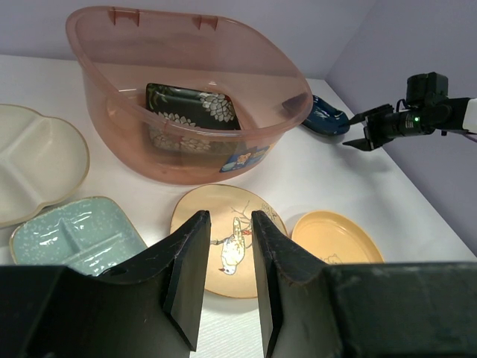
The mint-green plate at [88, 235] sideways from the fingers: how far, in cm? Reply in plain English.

19.7 centimetres left, more or less.

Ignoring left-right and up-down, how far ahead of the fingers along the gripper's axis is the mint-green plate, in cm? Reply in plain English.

The mint-green plate: 10.8 centimetres.

